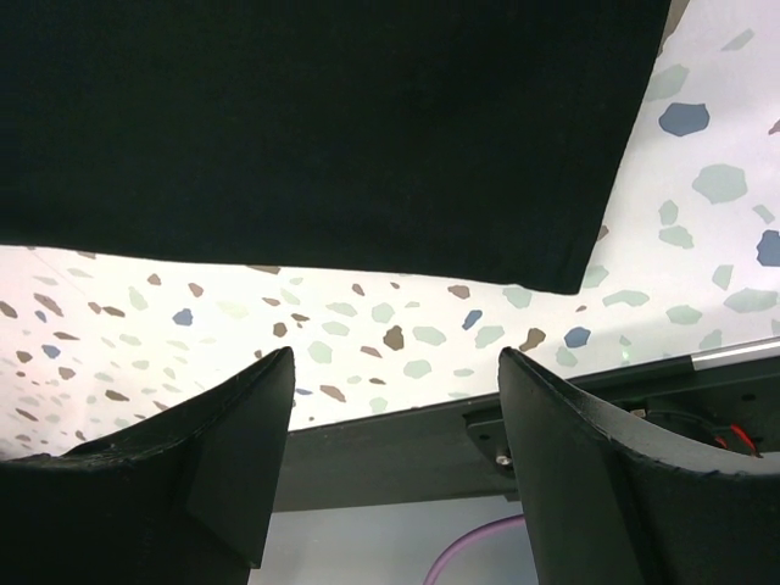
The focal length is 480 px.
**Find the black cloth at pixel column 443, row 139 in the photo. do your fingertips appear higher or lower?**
lower

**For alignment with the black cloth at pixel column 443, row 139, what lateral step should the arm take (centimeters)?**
right: 1.7 centimeters

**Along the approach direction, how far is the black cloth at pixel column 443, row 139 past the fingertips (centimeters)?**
7.9 centimeters

